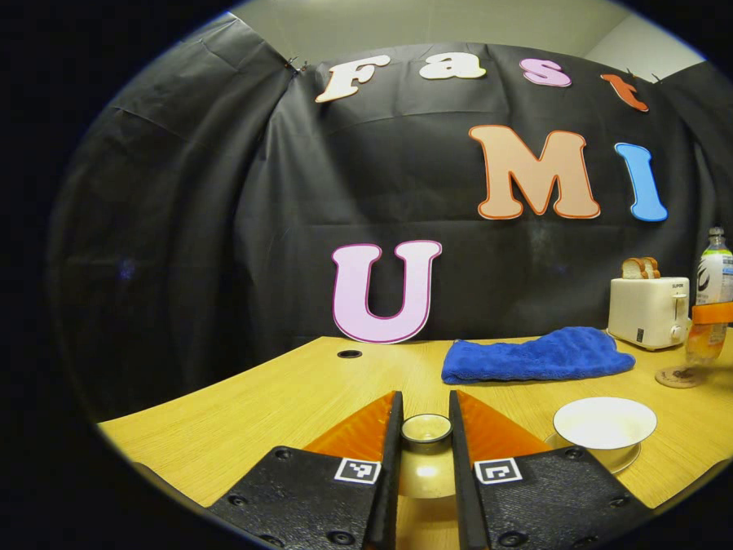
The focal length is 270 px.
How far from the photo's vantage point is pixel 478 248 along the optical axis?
25.34 inches

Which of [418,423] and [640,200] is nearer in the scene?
[418,423]

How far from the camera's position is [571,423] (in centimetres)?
12.0

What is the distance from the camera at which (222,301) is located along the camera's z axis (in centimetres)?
72.5

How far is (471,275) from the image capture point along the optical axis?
65.8 cm

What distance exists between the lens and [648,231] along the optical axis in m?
0.42

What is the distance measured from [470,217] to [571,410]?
602mm

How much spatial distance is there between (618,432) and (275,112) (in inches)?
51.09

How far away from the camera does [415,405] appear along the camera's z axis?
306 mm

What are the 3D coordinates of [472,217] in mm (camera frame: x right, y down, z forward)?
(277, -178, 639)

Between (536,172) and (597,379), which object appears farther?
(536,172)

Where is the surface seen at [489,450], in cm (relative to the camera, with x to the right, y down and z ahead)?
(3.9, 7.3, 6.6)

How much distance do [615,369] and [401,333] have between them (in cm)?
50.8

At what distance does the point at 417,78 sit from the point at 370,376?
1.03 m

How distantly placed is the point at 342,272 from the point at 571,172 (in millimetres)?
752

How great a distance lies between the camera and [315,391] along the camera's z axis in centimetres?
36.3

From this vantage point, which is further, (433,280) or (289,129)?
(289,129)

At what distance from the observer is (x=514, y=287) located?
2.013 feet

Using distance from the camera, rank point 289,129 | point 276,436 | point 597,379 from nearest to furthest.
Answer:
1. point 276,436
2. point 597,379
3. point 289,129

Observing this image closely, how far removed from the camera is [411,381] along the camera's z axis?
1.294ft

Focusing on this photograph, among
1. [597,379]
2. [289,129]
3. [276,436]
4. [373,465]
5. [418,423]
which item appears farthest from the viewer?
[289,129]

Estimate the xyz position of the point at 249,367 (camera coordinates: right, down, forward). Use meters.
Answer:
(-0.410, 0.341, 0.772)

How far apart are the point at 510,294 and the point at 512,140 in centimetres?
49.8
